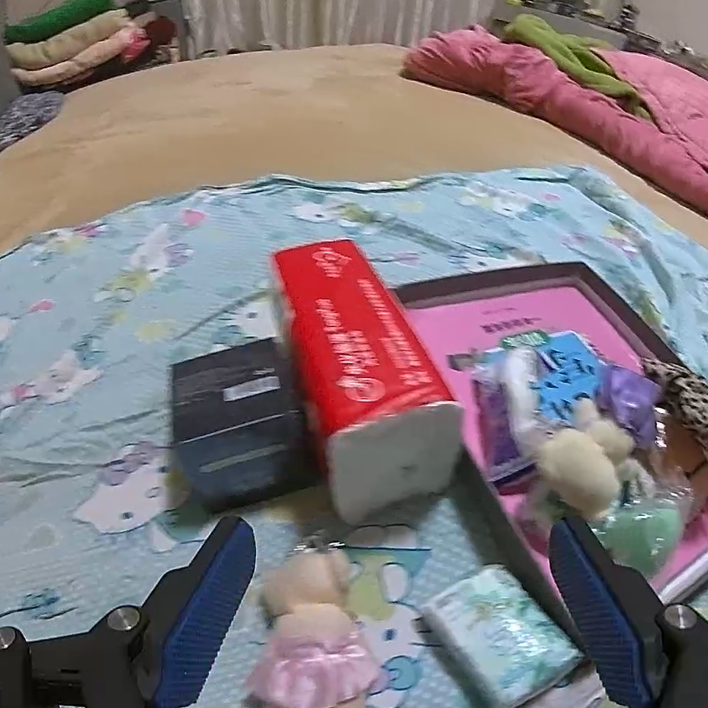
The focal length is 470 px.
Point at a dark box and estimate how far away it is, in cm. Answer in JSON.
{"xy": [232, 421], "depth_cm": 24.5}
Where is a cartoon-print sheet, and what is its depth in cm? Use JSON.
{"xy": [30, 353], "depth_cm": 33.5}
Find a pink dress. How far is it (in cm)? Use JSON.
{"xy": [308, 650], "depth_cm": 19.7}
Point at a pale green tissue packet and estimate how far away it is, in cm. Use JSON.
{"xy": [497, 639], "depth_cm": 21.0}
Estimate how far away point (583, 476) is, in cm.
24.6
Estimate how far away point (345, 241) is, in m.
0.34
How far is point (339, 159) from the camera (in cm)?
61.8
